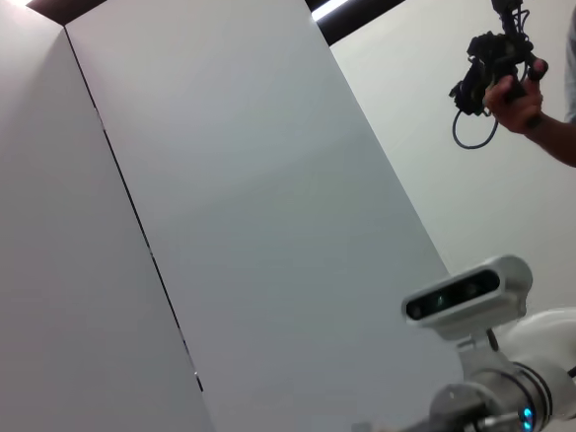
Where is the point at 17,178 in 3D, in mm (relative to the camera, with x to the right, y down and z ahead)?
(-350, -49, 785)

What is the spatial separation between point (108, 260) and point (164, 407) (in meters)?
0.222

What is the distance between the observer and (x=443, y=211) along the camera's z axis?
266.0 centimetres

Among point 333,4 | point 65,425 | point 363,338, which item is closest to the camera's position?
point 65,425

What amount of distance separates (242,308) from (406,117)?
6.910ft

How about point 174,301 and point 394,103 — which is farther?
point 394,103

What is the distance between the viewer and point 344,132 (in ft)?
3.041

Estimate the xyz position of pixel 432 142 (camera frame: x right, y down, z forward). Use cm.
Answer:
(66.3, -33.8, 276.2)

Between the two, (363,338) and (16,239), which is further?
(363,338)

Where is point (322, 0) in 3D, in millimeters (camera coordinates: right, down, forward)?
(244, -1550, 4330)

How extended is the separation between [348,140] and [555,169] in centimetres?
191.3

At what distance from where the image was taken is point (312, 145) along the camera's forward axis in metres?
0.937

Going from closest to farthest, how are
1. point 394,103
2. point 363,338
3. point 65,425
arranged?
point 65,425
point 363,338
point 394,103

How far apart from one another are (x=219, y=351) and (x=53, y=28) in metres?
0.647

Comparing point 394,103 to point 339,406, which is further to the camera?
point 394,103

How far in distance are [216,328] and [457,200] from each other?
1938mm

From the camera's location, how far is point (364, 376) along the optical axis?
2.817 ft

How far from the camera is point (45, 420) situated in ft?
2.067

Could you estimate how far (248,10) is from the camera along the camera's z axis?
3.305 ft

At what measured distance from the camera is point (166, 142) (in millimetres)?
1007

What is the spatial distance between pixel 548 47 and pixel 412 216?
186.2 cm

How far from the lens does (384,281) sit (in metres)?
0.873

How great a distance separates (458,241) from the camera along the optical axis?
2602mm
